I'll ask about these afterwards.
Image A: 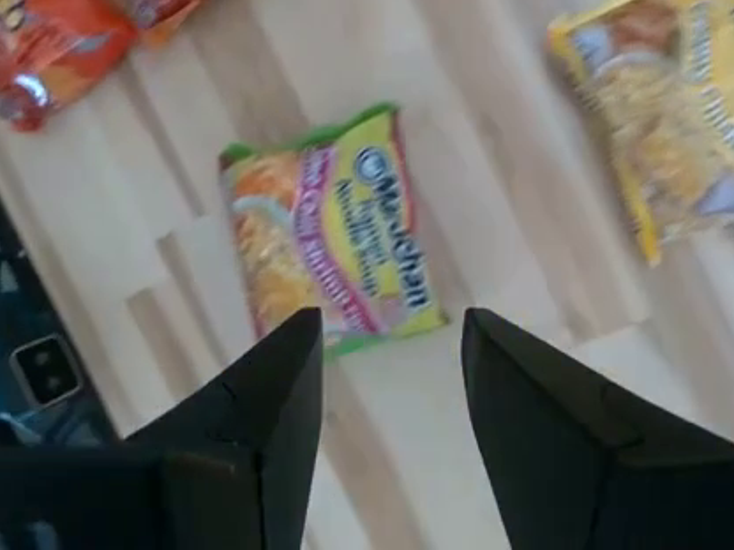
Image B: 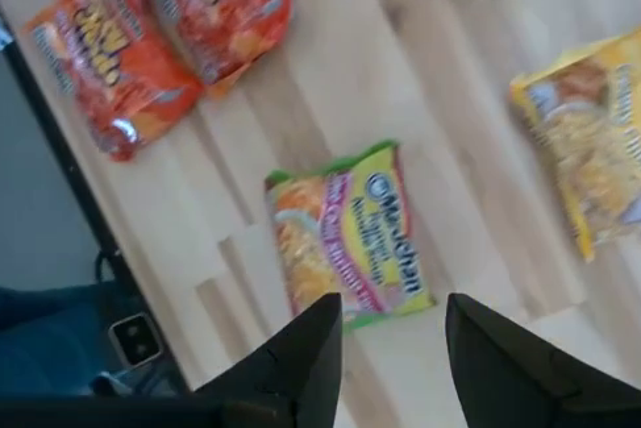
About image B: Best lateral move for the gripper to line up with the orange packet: left.
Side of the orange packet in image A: left.
